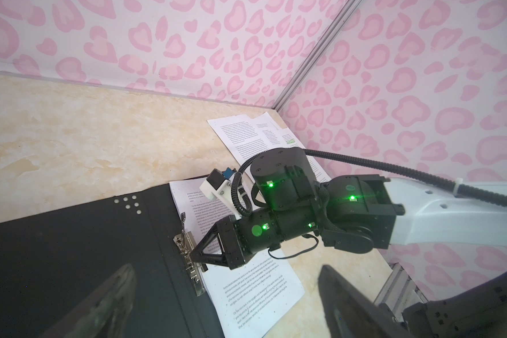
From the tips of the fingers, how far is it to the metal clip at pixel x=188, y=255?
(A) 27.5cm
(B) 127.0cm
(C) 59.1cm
(A) 27.5cm
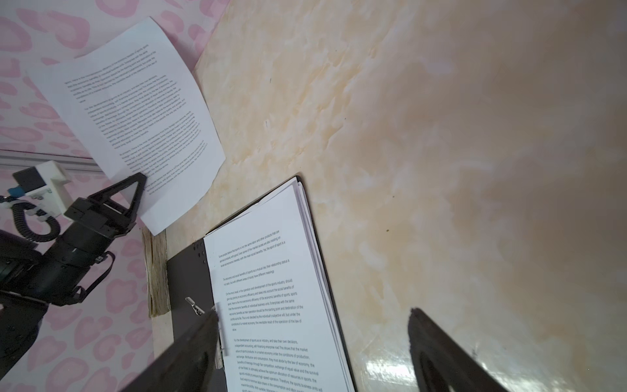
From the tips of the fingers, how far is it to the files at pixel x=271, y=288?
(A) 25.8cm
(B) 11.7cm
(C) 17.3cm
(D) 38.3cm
(C) 17.3cm
